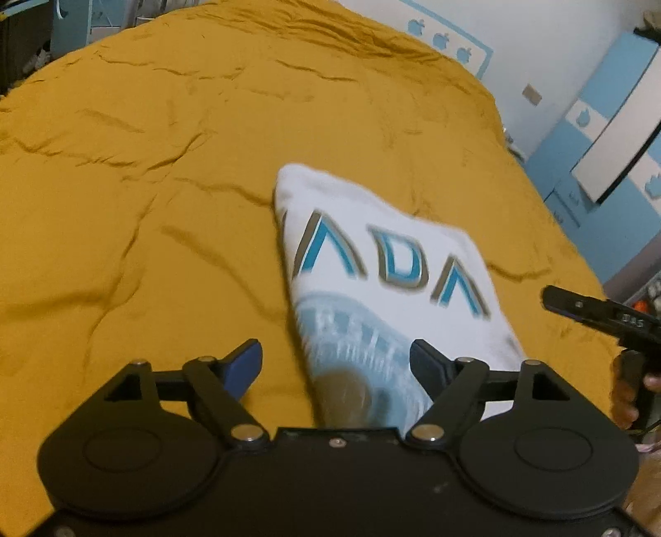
- i need the depth for the folded white shirt seen at (393,264)
- ~29.2 centimetres
- How much depth separates the spot at pixel (130,245) from the mustard-yellow bed cover seen at (174,174)?
- ~7.8 centimetres
- What depth does the camera see the spot at pixel (336,47) at?
- ~108.3 centimetres
- Let me know the depth of the spot at pixel (359,48).
- ~113.4 centimetres
